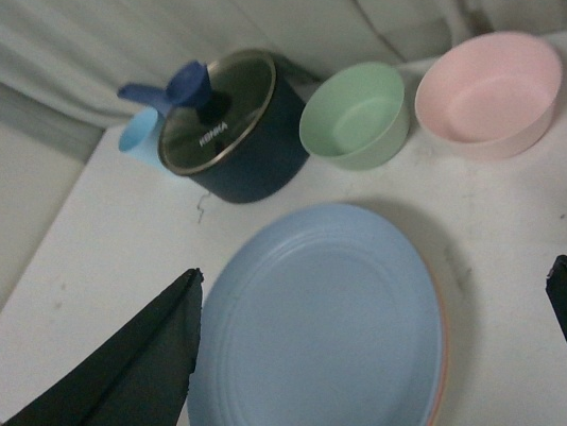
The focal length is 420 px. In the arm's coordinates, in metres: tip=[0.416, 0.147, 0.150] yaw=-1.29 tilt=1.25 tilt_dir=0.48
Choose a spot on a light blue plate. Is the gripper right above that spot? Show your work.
Light blue plate: pixel (321, 333)
Going straight down, the gripper lands at: (527, 416)
Error right in the image ~ -0.142 m
Error up in the image ~ 0.071 m
Image right, in the arm's axes = (cos(yaw), sin(yaw)) = (cos(-1.29), sin(-1.29)) = (0.277, -0.961)
Image up, in the arm's axes = (-sin(yaw), cos(yaw)) = (0.961, 0.277)
Move = error right * image right + error up * image up = -0.142 * (0.277, -0.961) + 0.071 * (0.961, 0.277) = (0.029, 0.156) m
New position = tip + move = (0.416, 0.147) + (0.029, 0.156) = (0.445, 0.303) m
Distance to move = sqrt(0.029**2 + 0.156**2) = 0.159 m
Lined up (within 0.02 m)? 0.159 >= 0.02, so no
